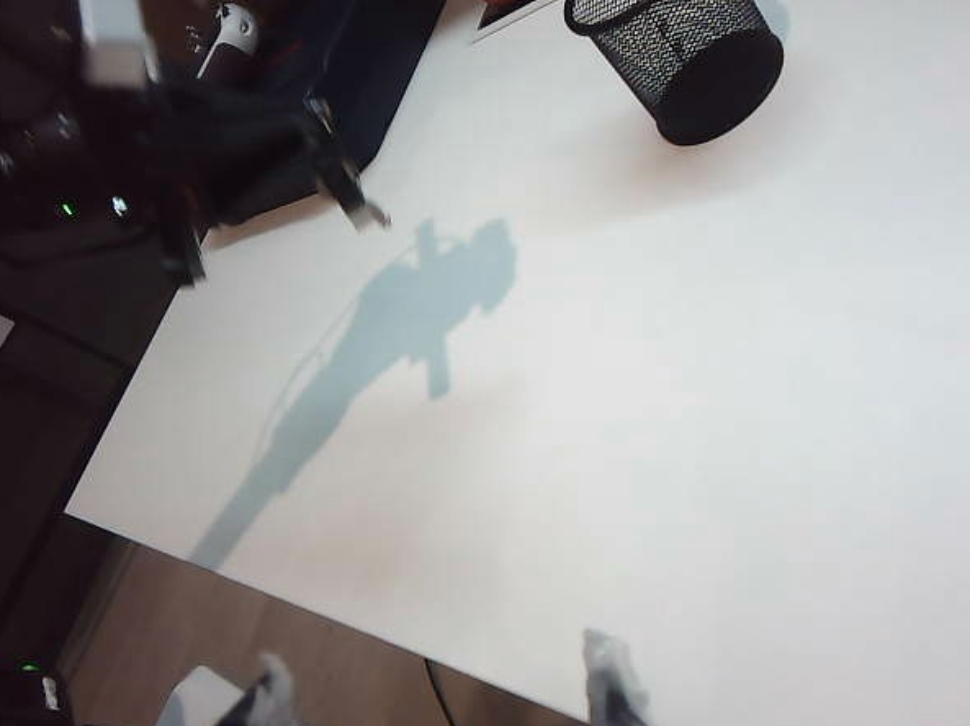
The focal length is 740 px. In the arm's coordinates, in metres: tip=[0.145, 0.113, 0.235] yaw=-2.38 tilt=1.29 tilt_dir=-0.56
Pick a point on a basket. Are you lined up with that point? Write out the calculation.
Basket: at (684, 58)
Spot straight below the gripper: below the picture
Gap right in the picture ≈ -0.006 m
Gap up in the picture ≈ 0.383 m
Picture right, in the arm's axes = (cos(yaw), sin(yaw)) = (cos(-2.38), sin(-2.38)) = (-0.724, -0.690)
Picture up, in the arm's axes = (-sin(yaw), cos(yaw)) = (0.690, -0.724)
Move = gap right × picture right + gap up × picture up = -0.006 × (-0.724, -0.690) + 0.383 × (0.690, -0.724) = (0.269, -0.273) m
Target = tip + move = (0.145, 0.113) + (0.269, -0.273) = (0.414, -0.160) m
Length of the move = √(0.269² + (-0.273)²) = 0.383 m
Lined up (within 0.02 m)? 0.383 ≥ 0.02, so no
